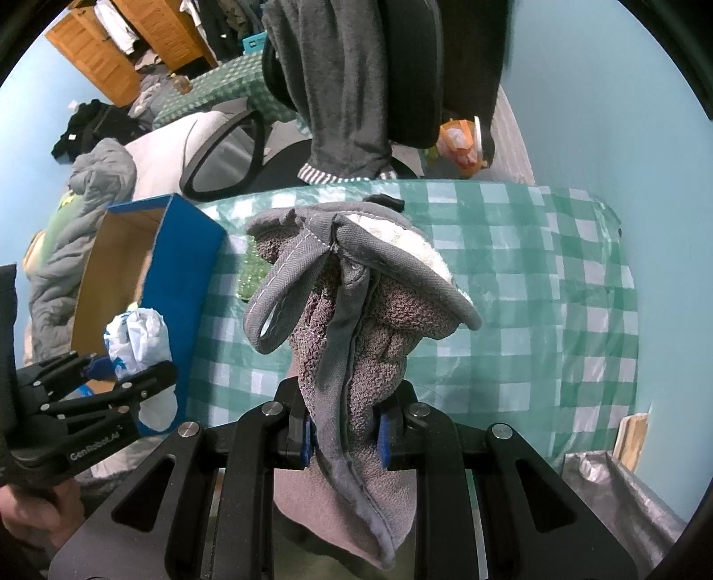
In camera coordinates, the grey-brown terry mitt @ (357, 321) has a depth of 8.3 centimetres.
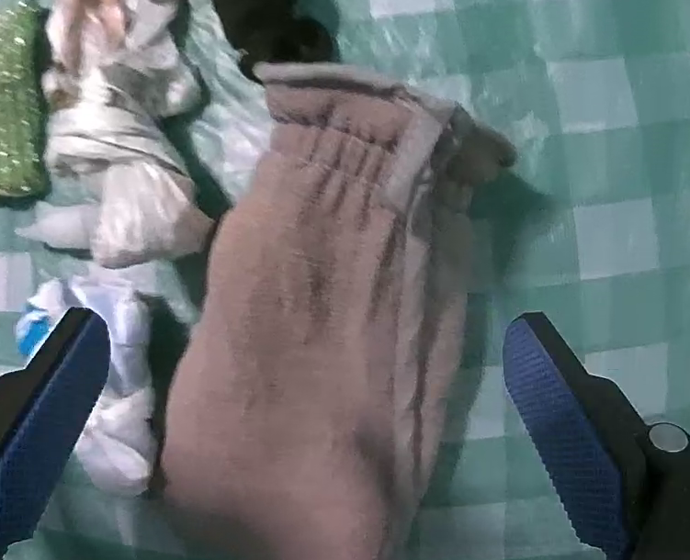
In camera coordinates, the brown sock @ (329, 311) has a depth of 18.6 centimetres.
